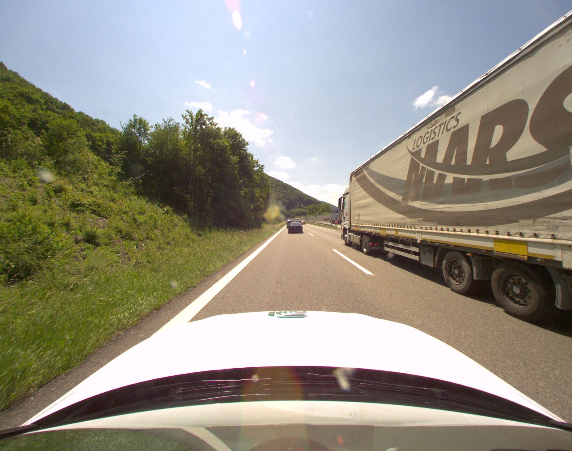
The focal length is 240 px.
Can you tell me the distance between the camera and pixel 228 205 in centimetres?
2699

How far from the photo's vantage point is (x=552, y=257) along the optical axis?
317cm

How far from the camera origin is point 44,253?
20.3 feet

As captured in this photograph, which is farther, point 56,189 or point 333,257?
point 56,189

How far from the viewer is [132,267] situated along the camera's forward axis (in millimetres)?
8101

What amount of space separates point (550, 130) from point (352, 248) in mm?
10171

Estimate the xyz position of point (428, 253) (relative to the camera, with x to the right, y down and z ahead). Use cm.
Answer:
(352, 69, 602)

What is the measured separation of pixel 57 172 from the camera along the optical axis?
672 inches

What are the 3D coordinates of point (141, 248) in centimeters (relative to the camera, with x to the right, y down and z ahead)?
(-659, 103, 1099)

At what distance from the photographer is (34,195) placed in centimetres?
1065

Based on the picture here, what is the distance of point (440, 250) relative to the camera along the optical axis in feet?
18.2

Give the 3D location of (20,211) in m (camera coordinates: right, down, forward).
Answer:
(-8.94, -0.48, 8.07)

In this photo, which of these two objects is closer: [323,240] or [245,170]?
[323,240]

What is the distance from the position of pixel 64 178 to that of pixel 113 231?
1051 centimetres

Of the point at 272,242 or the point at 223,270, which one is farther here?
the point at 272,242

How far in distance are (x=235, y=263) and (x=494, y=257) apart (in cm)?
730

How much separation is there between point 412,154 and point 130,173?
3009 cm

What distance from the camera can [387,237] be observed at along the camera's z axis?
27.9 feet

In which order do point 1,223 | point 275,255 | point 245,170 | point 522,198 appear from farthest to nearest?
point 245,170 → point 275,255 → point 1,223 → point 522,198

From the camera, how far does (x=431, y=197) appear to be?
18.7 ft

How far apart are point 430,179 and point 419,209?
0.82m

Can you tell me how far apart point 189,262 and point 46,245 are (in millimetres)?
3499

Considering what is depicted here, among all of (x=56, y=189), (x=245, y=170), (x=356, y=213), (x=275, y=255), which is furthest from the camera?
(x=245, y=170)
